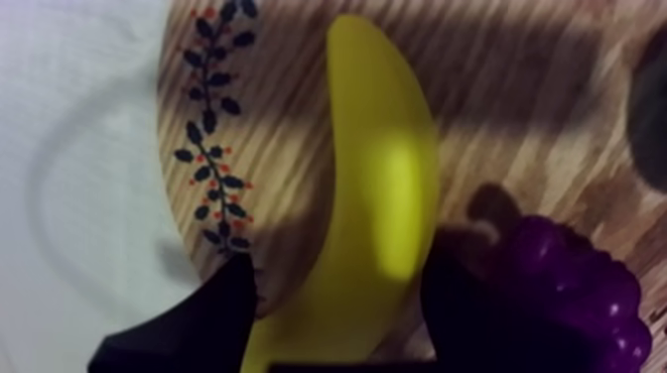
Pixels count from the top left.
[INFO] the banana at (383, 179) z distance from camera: 10 centimeters
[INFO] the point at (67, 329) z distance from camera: 22 centimeters
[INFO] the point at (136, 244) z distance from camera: 17 centimeters
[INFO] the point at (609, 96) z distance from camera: 11 centimeters
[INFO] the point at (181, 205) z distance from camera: 14 centimeters
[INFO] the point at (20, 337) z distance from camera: 25 centimeters
